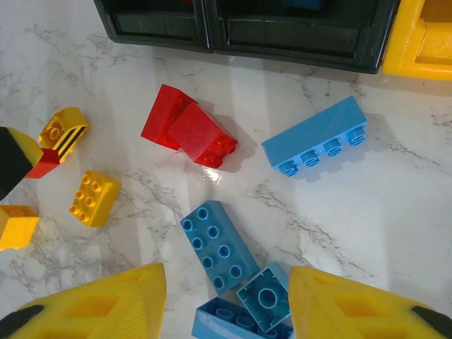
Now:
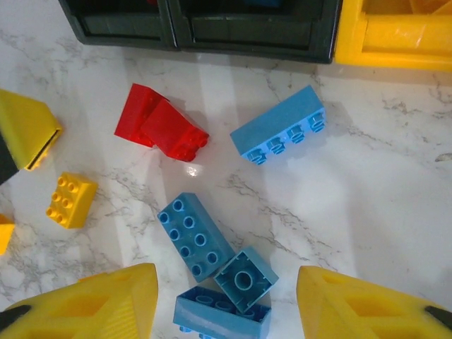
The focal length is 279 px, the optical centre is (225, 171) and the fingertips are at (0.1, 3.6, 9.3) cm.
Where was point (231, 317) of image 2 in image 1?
[252, 336]
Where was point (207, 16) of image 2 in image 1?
[244, 18]
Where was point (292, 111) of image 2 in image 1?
[330, 124]
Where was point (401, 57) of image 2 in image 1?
out of view
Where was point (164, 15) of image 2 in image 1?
[199, 15]
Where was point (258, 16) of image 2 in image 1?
[300, 20]
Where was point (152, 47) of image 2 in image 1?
[183, 48]
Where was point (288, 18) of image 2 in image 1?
[333, 23]
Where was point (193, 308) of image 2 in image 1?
[213, 322]
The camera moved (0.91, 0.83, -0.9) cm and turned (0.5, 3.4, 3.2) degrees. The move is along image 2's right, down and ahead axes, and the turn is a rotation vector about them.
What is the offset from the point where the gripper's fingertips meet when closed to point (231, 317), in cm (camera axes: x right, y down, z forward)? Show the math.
Same point in image 1: (252, 336)
Lens distortion: small
With the camera's turn undone = (252, 336) rotated by (-0.5, -3.4, -3.2) degrees = (245, 337)
Shift in y = 337 − 317 = 20 px
Pixels from centre = 337 − 171 = 166 px
Depth = (focal length × move down − pixels from centre × move ahead) / shift = (279 × 0.83 − 166 × (-0.9)) / 20 = (231.57 − (-149.4)) / 20 = 380.97 / 20 = 19.0 cm
Right of the camera = (x − centre x) × depth / focal length = (231 − 225) × 19.0 / 279 = 0.4 cm
Down from the camera = (y − centre y) × depth / focal length = (317 − 171) × 19.0 / 279 = 9.9 cm
From the fingertips = (right, down, depth) − fingertips = (0.4, 9.9, 19.0) − (0.1, 3.6, 9.3) = (0.3, 6.3, 9.7) cm
Between the fingers? no
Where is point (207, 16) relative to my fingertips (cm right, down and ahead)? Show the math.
Same point in image 1: (244, 18)
Lens distortion: small
With the camera's turn undone = (244, 18) rotated by (-0.5, -3.4, -3.2) degrees = (219, 21)
Shift in x = 219 − 207 = 12 px
Pixels from centre = 219 − 225 = -6 px
Depth = (focal length × move right − pixels from centre × move ahead) / shift = (279 × 0.91 − (-6) × (-0.9)) / 12 = (253.89 − 5.4) / 12 = 248.49 / 12 = 20.7 cm
Right of the camera ≈ -1.4 cm
Down from the camera ≈ -11.6 cm
From the fingertips = (right, down, depth) − fingertips = (-1.4, -11.6, 20.7) − (0.1, 3.6, 9.3) = (-1.5, -15.2, 11.4) cm
Between the fingers? no
